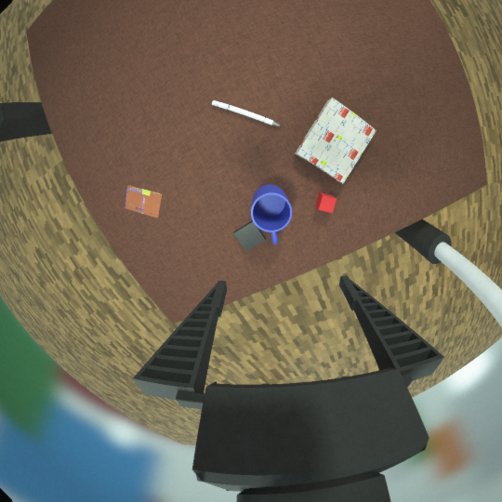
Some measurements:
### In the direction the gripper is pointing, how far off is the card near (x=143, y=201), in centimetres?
25.8 centimetres

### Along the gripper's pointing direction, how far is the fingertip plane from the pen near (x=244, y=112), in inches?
9.8 inches

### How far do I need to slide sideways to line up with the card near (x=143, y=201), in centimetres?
left: 27.0 centimetres

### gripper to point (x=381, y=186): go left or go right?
right

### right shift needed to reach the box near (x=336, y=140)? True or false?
true

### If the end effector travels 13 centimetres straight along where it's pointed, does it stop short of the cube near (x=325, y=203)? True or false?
true

